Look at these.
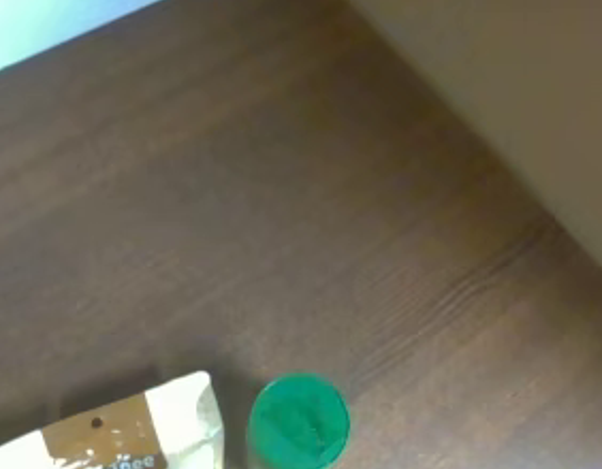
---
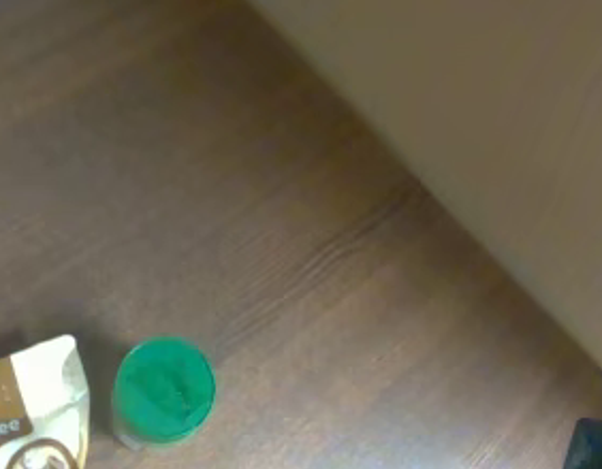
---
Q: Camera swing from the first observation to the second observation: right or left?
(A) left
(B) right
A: (B)
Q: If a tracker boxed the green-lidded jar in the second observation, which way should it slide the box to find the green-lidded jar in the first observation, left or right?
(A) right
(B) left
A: (A)
